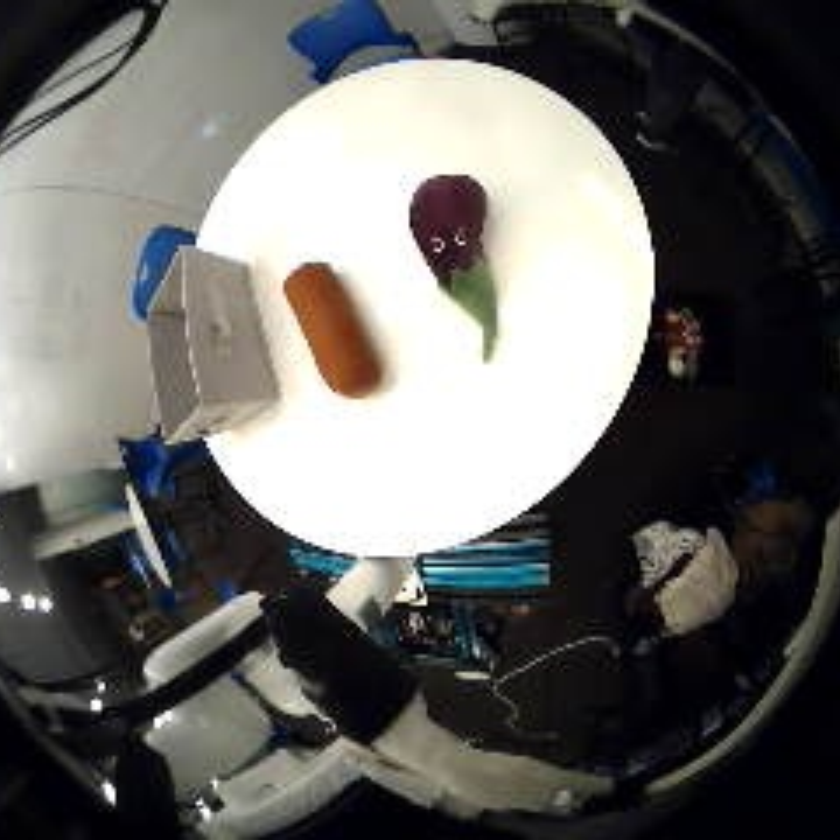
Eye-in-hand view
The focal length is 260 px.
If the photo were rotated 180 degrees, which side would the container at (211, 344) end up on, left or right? right
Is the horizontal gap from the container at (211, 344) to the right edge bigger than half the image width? yes
